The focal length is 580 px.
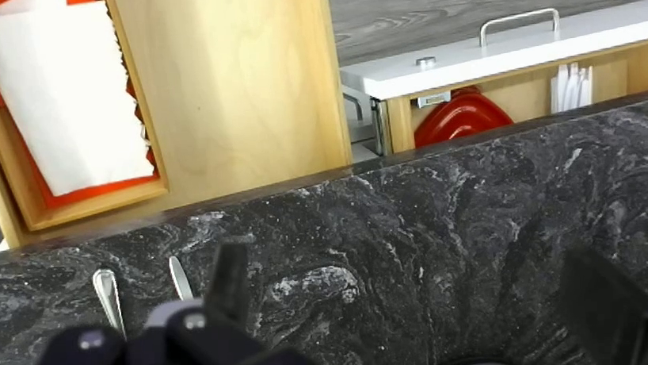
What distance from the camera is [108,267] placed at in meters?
0.545

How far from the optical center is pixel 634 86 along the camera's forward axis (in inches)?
32.00

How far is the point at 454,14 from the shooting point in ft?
5.009

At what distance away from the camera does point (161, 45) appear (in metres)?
0.653

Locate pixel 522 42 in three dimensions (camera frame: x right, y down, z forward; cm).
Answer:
(23.0, -16.3, 69.7)

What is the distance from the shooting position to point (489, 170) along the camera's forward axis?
0.636 meters

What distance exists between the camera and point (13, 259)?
521mm

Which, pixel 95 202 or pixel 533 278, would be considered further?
pixel 533 278

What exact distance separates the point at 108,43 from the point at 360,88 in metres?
0.282

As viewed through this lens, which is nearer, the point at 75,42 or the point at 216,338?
the point at 216,338

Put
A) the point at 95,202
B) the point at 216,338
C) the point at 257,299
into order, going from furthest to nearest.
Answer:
1. the point at 95,202
2. the point at 257,299
3. the point at 216,338

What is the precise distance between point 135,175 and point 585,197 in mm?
517

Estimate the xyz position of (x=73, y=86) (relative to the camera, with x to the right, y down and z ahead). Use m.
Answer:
(-0.269, -0.102, 0.615)

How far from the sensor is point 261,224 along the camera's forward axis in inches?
22.74

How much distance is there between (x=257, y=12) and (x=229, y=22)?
0.035m

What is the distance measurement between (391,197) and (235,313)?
0.494 m

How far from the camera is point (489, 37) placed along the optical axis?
736 millimetres

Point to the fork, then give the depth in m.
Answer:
(181, 278), 0.565 m
